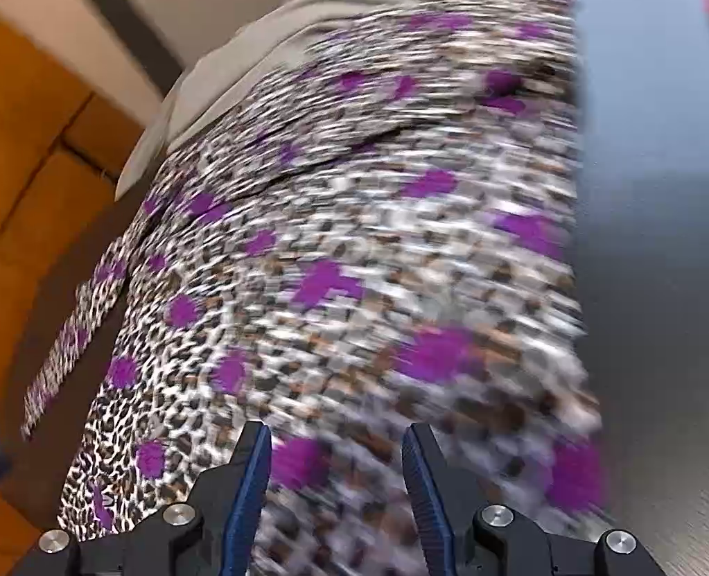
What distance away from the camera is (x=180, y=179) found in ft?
1.448

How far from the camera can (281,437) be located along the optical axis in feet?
0.643

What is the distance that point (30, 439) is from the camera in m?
0.456

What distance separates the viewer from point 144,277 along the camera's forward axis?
0.370 meters

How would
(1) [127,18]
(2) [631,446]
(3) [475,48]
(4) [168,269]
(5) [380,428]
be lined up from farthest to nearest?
(1) [127,18] > (4) [168,269] > (3) [475,48] > (5) [380,428] > (2) [631,446]

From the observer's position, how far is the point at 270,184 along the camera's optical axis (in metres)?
0.324

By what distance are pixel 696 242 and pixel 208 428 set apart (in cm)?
27.0

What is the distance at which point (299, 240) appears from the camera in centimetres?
26.4

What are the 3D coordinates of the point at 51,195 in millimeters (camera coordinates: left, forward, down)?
(905, 1045, -302)

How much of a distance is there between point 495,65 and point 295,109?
0.630 ft

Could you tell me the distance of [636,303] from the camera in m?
0.146

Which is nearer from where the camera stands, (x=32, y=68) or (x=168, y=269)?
(x=168, y=269)

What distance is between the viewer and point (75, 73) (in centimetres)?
116.0

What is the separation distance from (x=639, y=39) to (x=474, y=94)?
133 mm

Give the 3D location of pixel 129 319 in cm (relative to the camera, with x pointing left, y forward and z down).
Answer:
(21.3, 36.9, 2.7)

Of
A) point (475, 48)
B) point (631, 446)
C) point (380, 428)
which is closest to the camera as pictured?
point (631, 446)

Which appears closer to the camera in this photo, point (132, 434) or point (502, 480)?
point (502, 480)

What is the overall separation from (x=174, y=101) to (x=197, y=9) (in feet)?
0.821

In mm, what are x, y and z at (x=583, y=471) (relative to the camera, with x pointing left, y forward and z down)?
(-80, 123, 61)

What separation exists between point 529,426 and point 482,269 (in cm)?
6.9

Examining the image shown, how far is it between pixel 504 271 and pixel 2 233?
1.278m

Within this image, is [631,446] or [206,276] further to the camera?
[206,276]

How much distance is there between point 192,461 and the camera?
227 millimetres
